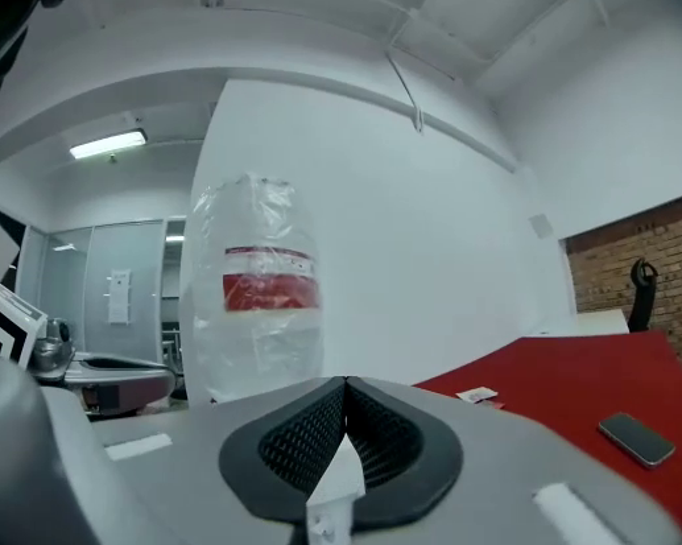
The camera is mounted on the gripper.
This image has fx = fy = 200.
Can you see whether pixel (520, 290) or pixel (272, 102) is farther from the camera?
pixel (520, 290)
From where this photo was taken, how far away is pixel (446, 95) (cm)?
approximately 113.2 cm
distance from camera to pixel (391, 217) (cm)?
approximately 75.5 cm
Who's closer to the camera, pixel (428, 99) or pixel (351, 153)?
pixel (351, 153)
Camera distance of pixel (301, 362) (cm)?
approximately 30.0 cm
